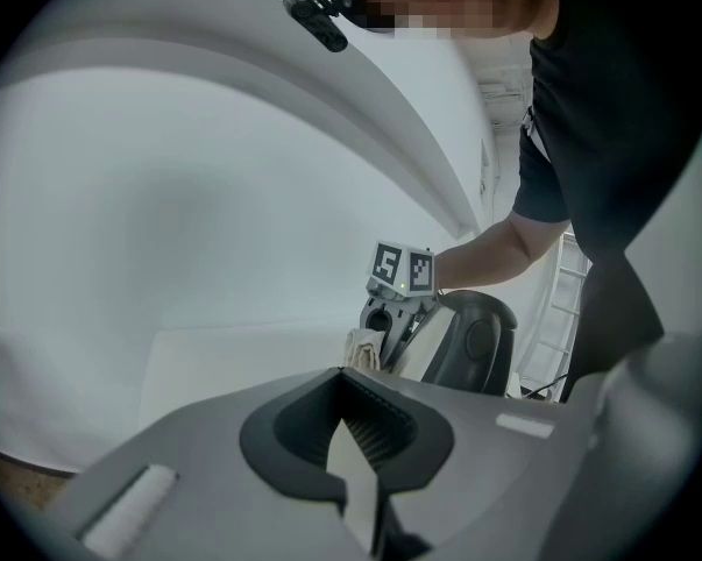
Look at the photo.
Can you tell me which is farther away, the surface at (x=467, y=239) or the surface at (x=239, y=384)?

surface at (x=467, y=239)

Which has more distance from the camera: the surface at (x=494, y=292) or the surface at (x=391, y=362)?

surface at (x=494, y=292)

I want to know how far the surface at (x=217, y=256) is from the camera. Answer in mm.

310

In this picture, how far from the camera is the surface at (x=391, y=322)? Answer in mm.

269

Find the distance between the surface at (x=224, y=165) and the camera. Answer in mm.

265

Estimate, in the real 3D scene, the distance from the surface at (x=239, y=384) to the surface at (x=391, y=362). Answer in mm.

245

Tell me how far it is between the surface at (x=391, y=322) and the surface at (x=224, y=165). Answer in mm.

431

